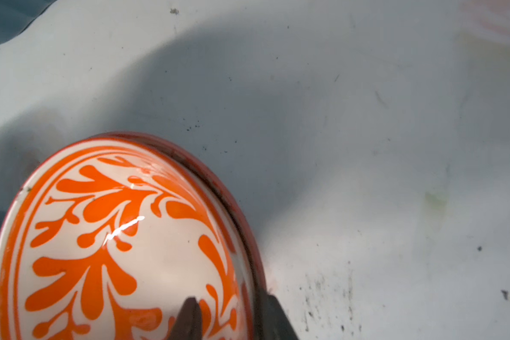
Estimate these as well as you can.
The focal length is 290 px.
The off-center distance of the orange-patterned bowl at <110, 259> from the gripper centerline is 2.0 in to the left.
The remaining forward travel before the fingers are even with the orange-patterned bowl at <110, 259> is 1.4 in.
